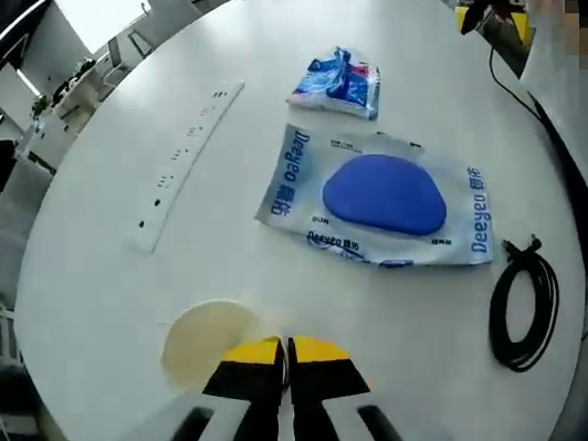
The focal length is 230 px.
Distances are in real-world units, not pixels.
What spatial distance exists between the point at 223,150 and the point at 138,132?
22.4cm

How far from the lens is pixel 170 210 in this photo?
23.7 cm

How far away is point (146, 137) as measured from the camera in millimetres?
316

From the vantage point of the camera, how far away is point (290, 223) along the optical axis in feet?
0.637

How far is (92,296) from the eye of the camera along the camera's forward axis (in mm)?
211

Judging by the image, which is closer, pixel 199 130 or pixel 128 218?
pixel 128 218

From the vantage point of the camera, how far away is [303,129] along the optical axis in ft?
0.727

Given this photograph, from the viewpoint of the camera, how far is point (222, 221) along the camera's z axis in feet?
0.716

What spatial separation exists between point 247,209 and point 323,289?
102 mm

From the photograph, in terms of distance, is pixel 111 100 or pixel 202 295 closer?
pixel 202 295

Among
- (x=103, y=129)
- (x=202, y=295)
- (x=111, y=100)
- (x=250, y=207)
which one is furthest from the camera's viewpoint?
(x=111, y=100)

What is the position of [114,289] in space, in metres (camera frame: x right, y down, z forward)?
(-0.215, 0.079, 0.210)

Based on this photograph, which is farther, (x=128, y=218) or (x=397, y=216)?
(x=128, y=218)

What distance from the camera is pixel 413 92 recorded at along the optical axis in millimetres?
257

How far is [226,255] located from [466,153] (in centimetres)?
28.2

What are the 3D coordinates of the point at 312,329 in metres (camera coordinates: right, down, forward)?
(0.014, 0.083, 0.165)

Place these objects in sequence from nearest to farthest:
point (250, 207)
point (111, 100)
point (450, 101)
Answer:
point (250, 207) < point (450, 101) < point (111, 100)

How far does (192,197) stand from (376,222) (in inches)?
7.39

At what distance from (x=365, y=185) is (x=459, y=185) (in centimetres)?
9.4

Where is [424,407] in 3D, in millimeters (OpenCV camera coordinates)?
(107, 146, 118)

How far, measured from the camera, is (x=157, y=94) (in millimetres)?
385

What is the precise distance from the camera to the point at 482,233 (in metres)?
0.151

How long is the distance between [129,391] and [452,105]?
53.7cm
